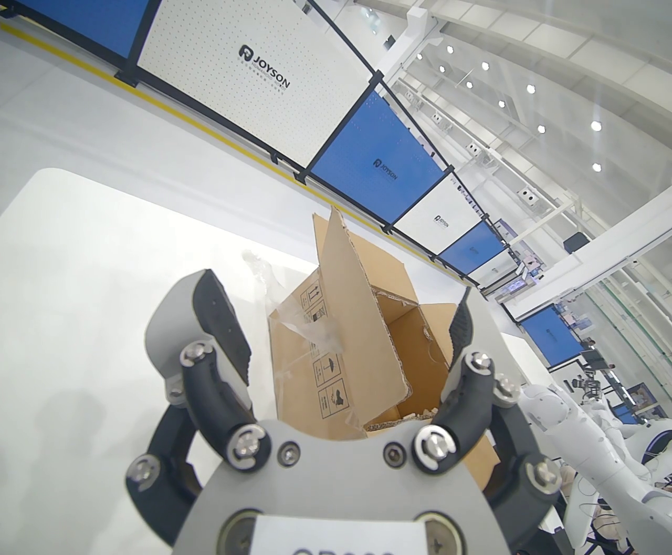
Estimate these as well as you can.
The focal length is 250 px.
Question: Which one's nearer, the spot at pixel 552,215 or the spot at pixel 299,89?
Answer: the spot at pixel 299,89

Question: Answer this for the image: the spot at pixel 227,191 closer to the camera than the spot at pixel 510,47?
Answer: yes

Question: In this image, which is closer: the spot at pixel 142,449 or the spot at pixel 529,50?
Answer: the spot at pixel 142,449

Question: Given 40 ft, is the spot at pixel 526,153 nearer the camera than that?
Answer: yes

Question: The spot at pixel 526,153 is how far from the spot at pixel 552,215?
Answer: about 5.4 ft

